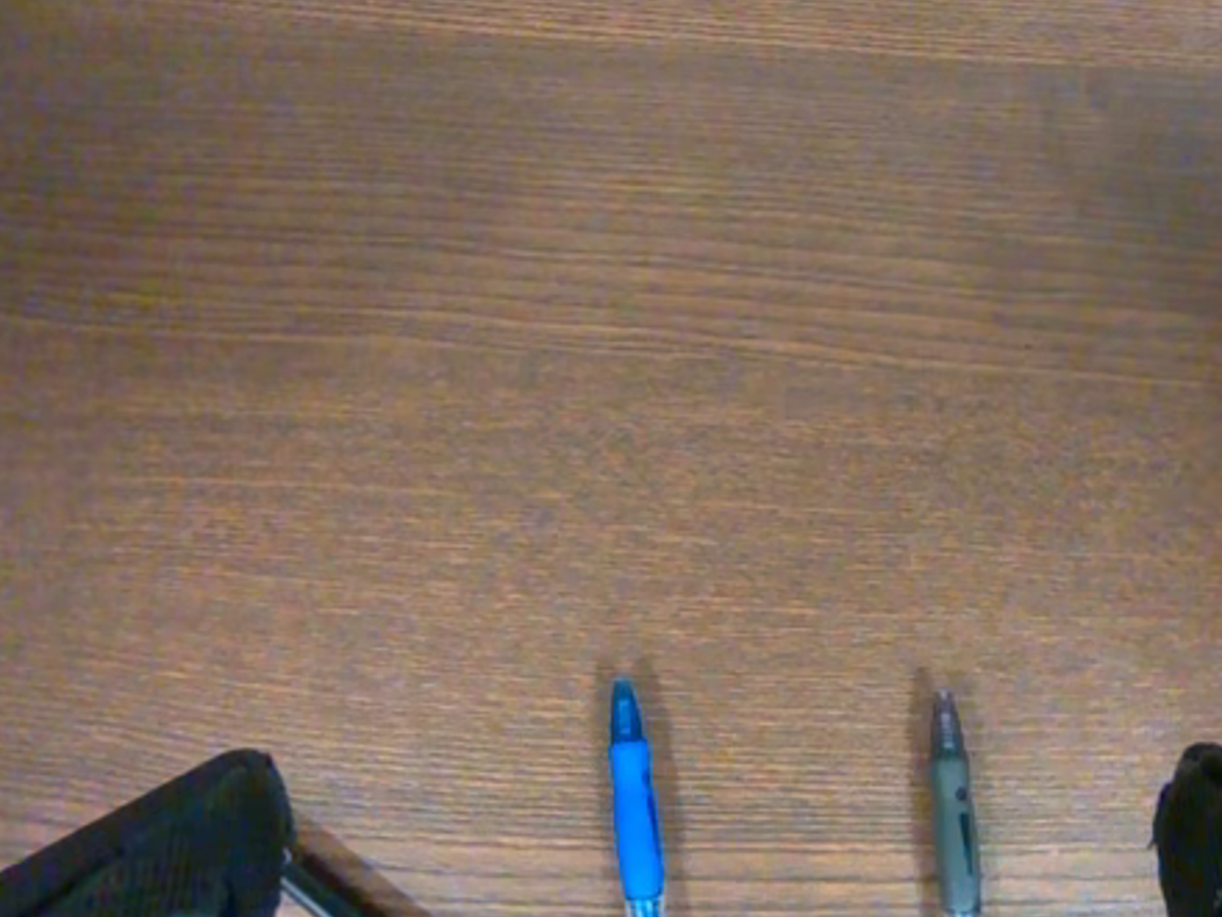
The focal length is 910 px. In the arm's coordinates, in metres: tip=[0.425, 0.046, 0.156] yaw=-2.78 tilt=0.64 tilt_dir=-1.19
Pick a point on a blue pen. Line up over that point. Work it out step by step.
Blue pen: at (634, 793)
Spot straight below the gripper: (743, 701)
Gap right in the image: about -0.029 m
Gap up in the image: about -0.024 m
Image right, in the arm's axes = (cos(yaw), sin(yaw)) = (cos(-2.78), sin(-2.78)) = (-0.935, -0.354)
Image up, in the arm's axes = (-sin(yaw), cos(yaw)) = (0.354, -0.935)
Move = gap right * image right + gap up * image up = -0.029 * (-0.935, -0.354) + (-0.024) * (0.354, -0.935) = (0.019, 0.033) m
Target = tip + move = (0.425, 0.046) + (0.019, 0.033) = (0.444, 0.079) m
Distance to move = sqrt(0.019^2 + 0.033^2) = 0.038 m
Lined up already (within 0.02 m)? 0.038 >= 0.02, so no
